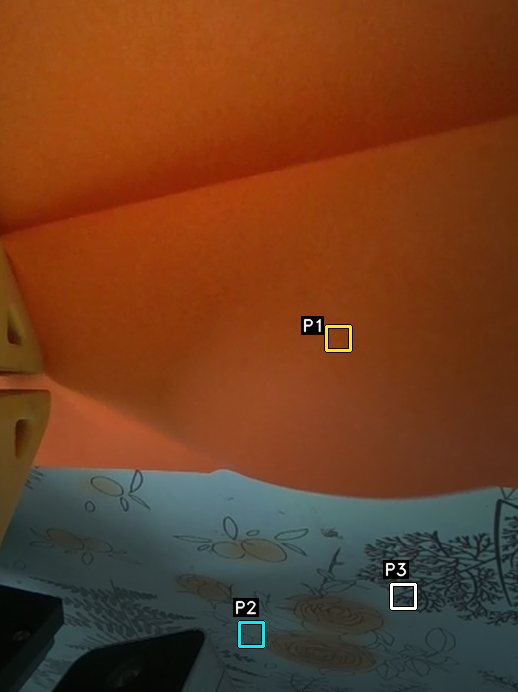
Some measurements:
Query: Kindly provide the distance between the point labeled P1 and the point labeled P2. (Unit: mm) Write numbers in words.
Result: One hundred fifty-seven millimetres.
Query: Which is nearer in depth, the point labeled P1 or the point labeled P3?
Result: The point labeled P1.
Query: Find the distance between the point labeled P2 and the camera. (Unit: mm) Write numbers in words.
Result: One hundred ninety-one millimetres.
